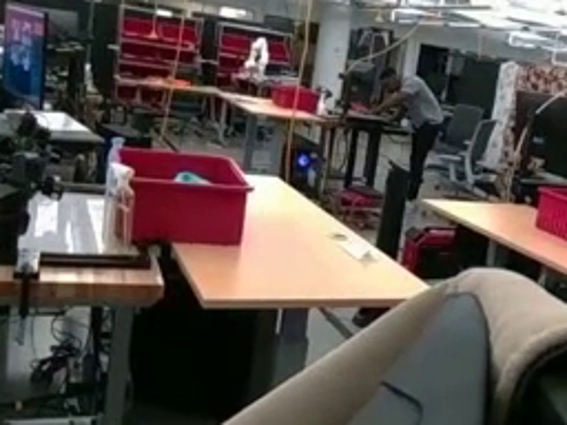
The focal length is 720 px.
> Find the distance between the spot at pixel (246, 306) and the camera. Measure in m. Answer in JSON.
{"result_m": 2.22}
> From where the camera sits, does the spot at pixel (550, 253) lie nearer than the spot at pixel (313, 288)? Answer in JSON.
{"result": false}
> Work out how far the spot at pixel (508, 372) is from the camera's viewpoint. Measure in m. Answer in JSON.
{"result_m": 0.08}
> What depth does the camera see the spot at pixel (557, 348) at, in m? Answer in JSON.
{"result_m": 0.08}
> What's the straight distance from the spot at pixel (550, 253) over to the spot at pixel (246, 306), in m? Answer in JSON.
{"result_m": 1.50}
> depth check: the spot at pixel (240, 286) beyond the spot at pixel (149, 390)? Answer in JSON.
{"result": false}
